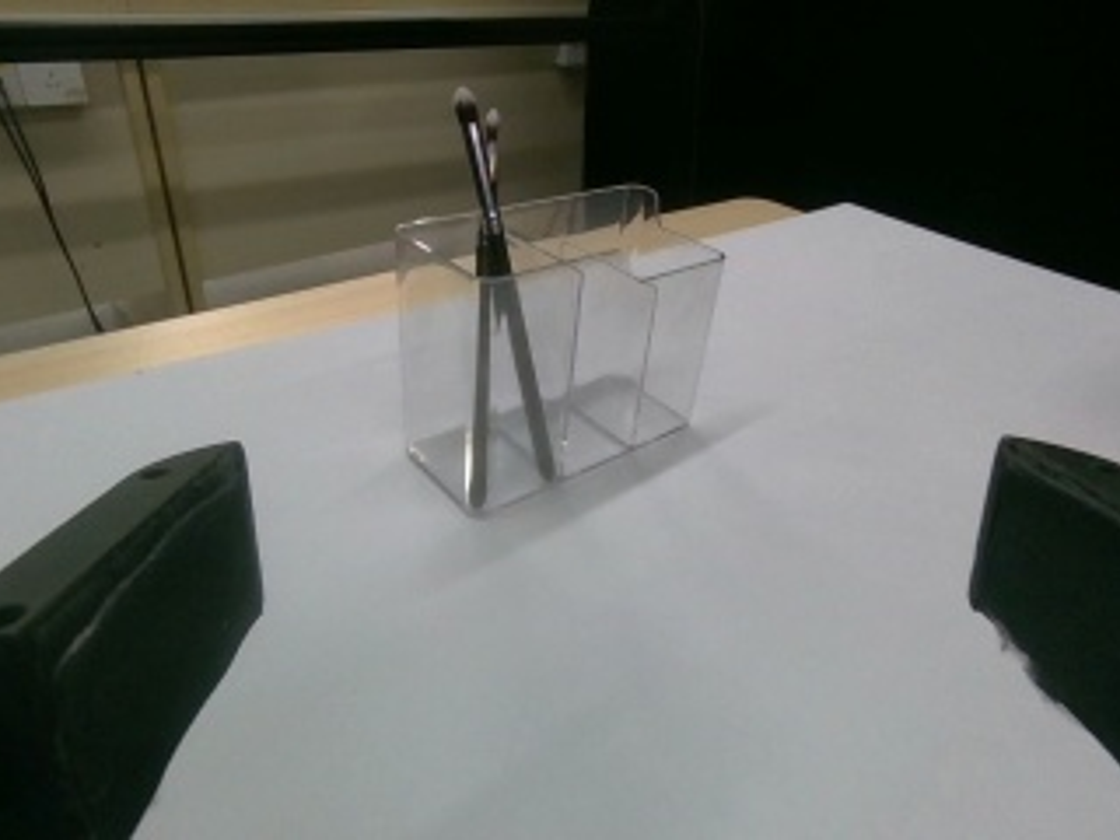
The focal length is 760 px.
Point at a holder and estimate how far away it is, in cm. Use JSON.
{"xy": [568, 330], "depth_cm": 27.6}
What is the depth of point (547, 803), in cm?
20.5
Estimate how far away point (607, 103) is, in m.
1.37
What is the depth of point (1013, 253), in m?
1.04
